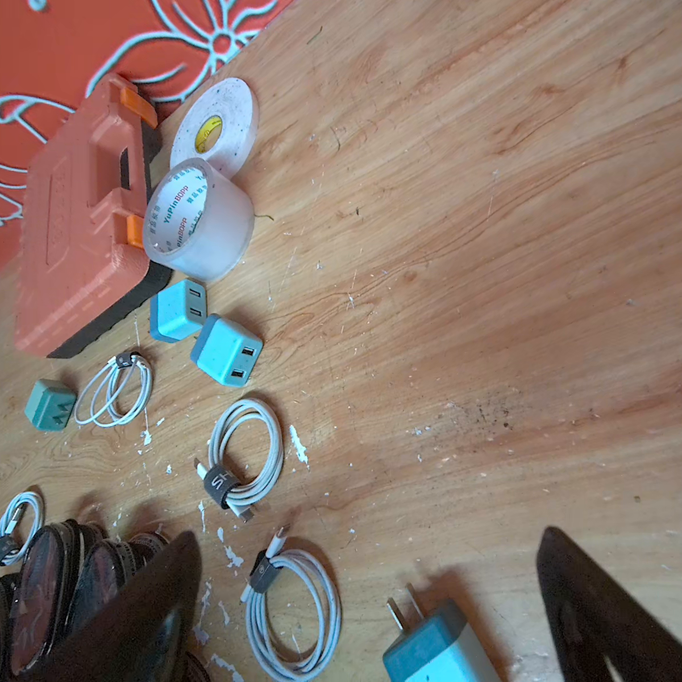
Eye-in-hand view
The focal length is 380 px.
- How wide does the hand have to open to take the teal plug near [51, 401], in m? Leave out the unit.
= 0.046
